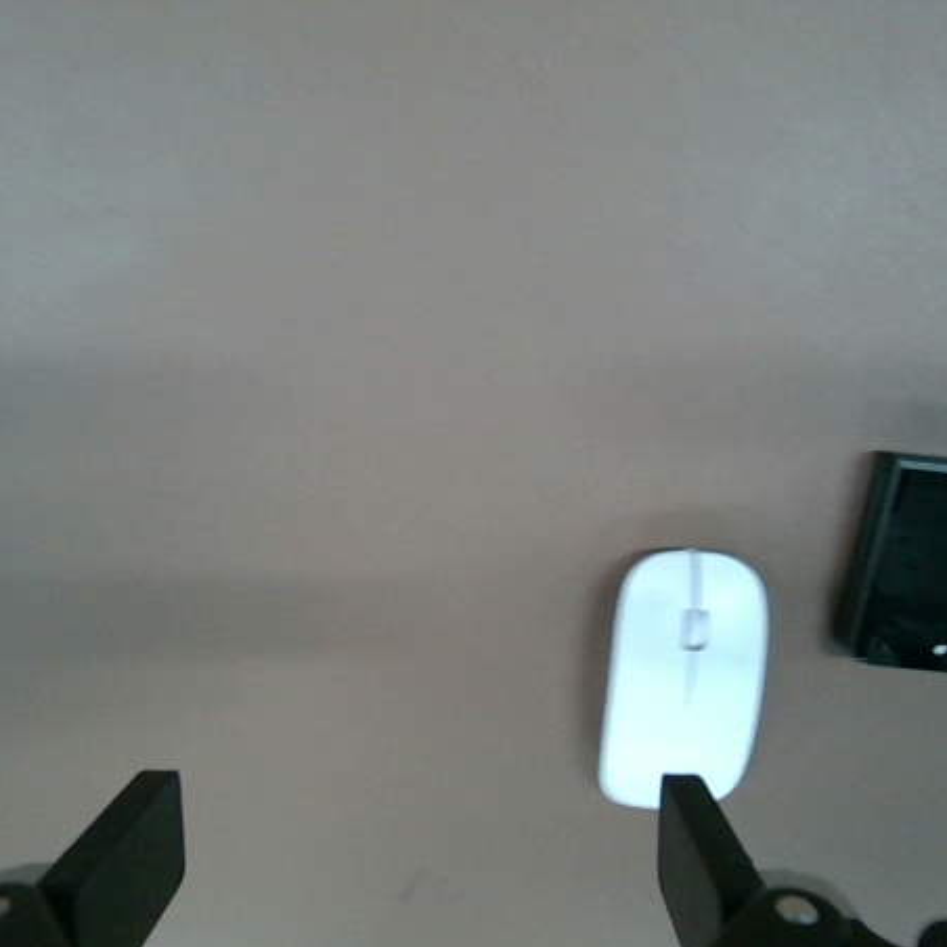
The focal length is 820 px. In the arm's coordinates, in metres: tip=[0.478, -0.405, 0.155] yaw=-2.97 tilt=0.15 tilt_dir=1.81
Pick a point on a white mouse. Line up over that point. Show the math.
White mouse: pixel (690, 619)
Spot straight below the gripper: (440, 576)
Gap right in the picture: about 0.092 m
Gap up in the picture: about -0.012 m
Picture right, in the arm's axes = (cos(yaw), sin(yaw)) = (cos(-2.97), sin(-2.97)) = (-0.985, -0.171)
Picture up, in the arm's axes = (-sin(yaw), cos(yaw)) = (0.171, -0.985)
Move = gap right * picture right + gap up * picture up = 0.092 * (-0.985, -0.171) + (-0.012) * (0.171, -0.985) = (-0.093, -0.004) m
New position = tip + move = (0.478, -0.405) + (-0.093, -0.004) = (0.385, -0.409) m
Length of the move = sqrt((-0.093)^2 + (-0.004)^2) = 0.093 m
Lined up before the move (within 0.02 m)? 0.093 >= 0.02, so no
